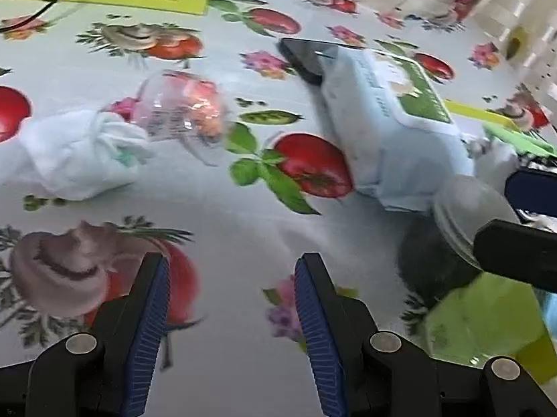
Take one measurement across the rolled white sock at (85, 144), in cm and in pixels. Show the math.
Real size ≈ 4.9 cm
Edge pixels: (73, 110), (103, 193)
Size in pixels = √((103 − 73)² + (193 − 110)²) = 88 px
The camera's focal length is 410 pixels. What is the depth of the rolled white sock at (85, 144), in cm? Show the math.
Distance = focal length × real size ÷ size in pixels = 410 × 4.9 ÷ 88 = 22.8 cm
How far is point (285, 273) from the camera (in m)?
0.227
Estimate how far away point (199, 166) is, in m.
0.274
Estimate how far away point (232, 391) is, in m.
0.172
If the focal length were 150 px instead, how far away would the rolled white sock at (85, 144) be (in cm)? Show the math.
Distance = focal length × real size ÷ size in pixels = 150 × 4.9 ÷ 88 = 8.4 cm
